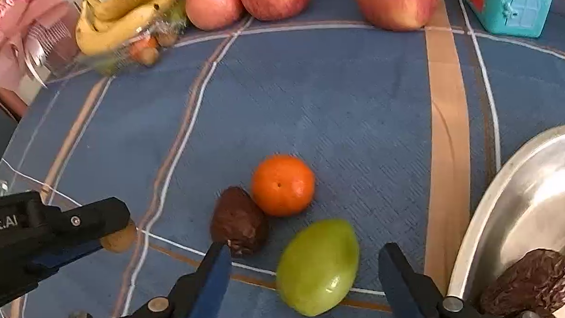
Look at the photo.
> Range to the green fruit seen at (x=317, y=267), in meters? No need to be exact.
about 0.13 m
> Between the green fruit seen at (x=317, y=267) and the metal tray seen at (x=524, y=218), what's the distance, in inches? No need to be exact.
about 5 in
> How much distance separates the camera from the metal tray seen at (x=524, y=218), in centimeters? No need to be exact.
about 13 cm
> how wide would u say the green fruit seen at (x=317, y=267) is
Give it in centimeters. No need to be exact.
about 4 cm
